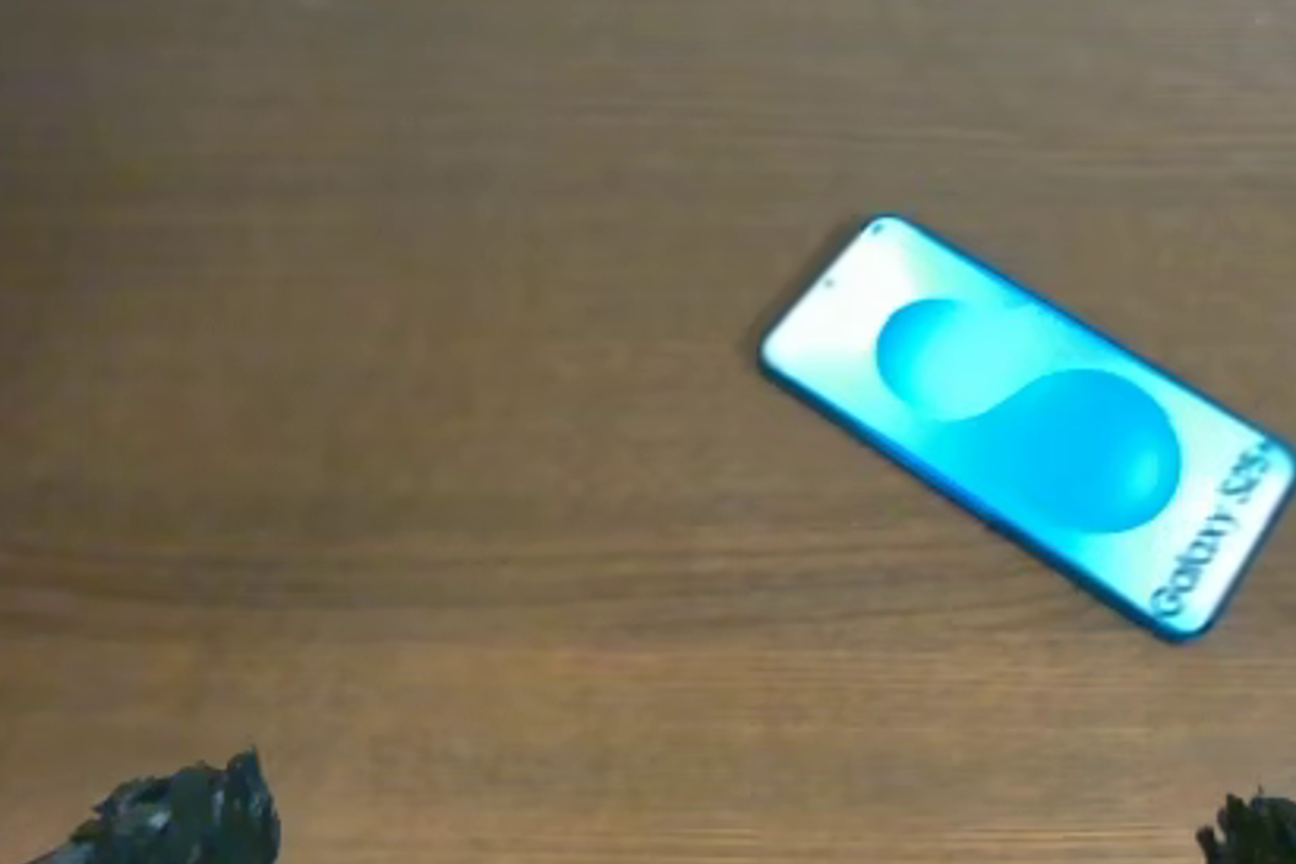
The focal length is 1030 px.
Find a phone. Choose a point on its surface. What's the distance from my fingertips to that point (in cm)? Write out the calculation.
Where the fingertips would meet: pixel (752, 847), depth ≈ 9.5 cm
Phone: pixel (1070, 446), depth ≈ 31.2 cm
Forward = object depth - fingertip depth = 31.2 - 9.5 = 21.7 cm
Right of the fingertips ≈ 9.5 cm
Down from the fingertips ≈ -4.5 cm
Distance = √(forward² + right² + down²) = √(21.7² + 9.5² + (-4.5)²) = 24.1 cm
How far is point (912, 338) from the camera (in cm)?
32.9
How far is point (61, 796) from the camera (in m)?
0.272
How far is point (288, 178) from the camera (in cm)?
36.9
